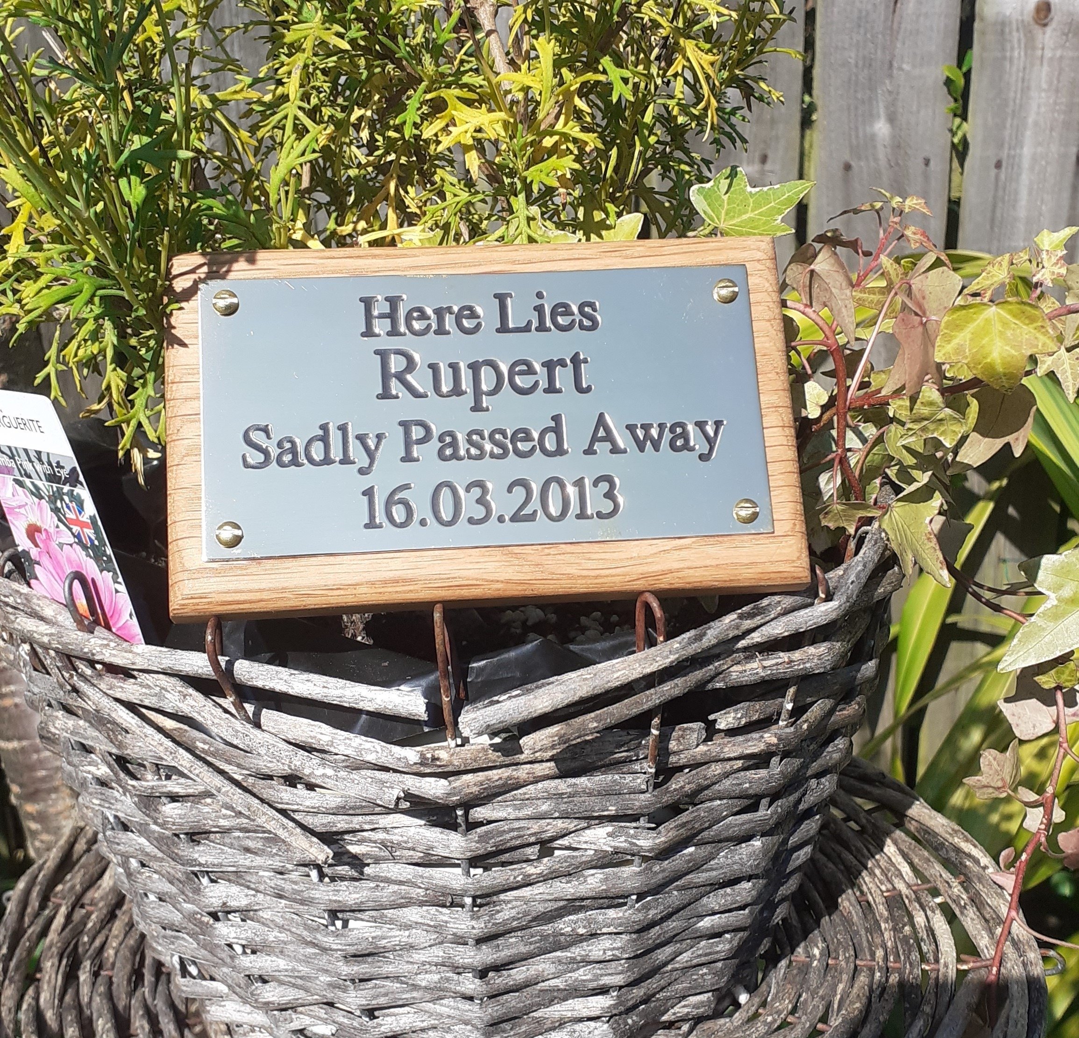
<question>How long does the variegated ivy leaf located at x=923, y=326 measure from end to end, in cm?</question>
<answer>Somewhere around 4.0 cm.</answer>
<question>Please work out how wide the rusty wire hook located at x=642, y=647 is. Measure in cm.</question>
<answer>About 0.9 cm, judging by the image.</answer>
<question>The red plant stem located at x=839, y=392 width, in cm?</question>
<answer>roughly 0.3 cm</answer>
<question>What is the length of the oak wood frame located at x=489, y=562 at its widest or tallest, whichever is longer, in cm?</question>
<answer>17.9 cm, roughly.</answer>
